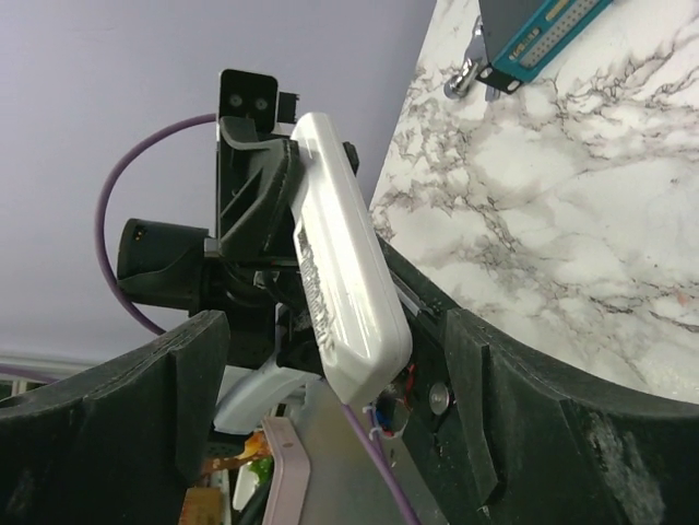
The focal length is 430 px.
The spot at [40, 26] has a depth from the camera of 513 mm.
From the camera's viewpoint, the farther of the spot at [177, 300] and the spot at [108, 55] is the spot at [108, 55].
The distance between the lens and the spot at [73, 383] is 85 mm.
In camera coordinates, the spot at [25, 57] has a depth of 519 mm.
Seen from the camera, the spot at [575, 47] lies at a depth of 337 mm.
